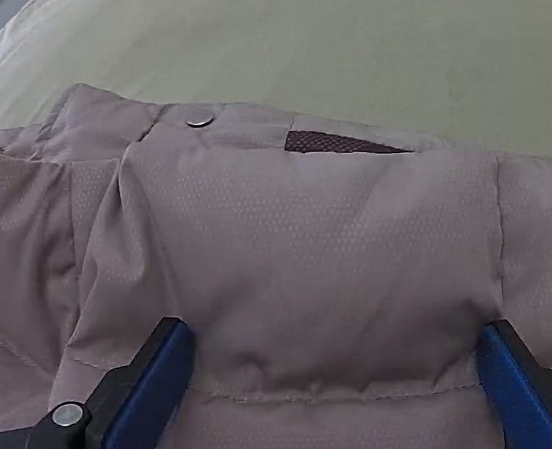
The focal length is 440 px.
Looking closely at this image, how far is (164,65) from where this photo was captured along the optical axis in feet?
1.255

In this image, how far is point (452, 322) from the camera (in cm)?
11.8

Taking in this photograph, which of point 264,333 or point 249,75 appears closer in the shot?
point 264,333

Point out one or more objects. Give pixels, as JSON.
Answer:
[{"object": "jacket", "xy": [347, 251]}]

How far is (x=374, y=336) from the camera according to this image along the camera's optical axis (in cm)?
12.0

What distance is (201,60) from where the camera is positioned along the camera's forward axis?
0.373 m

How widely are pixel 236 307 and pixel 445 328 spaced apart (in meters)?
0.062

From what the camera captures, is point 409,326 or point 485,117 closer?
point 409,326

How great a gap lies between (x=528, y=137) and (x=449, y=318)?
7.67 inches

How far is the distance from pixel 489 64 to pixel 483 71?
0.013 meters

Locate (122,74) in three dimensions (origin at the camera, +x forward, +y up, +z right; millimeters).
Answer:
(394, 144, -153)

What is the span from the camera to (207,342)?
4.99 inches

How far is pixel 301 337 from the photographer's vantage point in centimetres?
12.3

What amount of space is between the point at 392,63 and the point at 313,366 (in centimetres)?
26.8

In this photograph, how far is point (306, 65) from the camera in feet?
1.099

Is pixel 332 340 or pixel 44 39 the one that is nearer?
pixel 332 340

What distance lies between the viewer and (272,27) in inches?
15.06

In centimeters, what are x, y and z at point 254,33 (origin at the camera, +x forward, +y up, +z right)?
(38.1, 17.6, -2.4)
